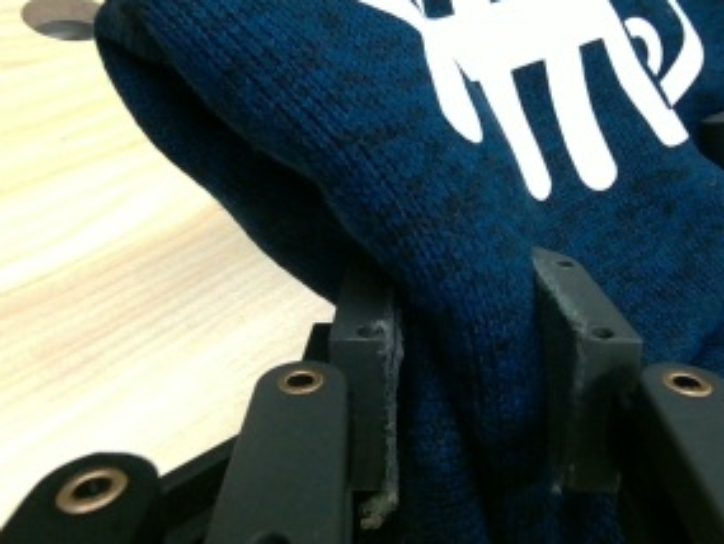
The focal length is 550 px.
Less than 20 cm between the lens and the sweater at (483, 194)?
Answer: yes
Less than 60 cm between the lens and point (54, 118)?
Answer: yes
Less than 45 cm between the lens and point (118, 433)?
Answer: yes
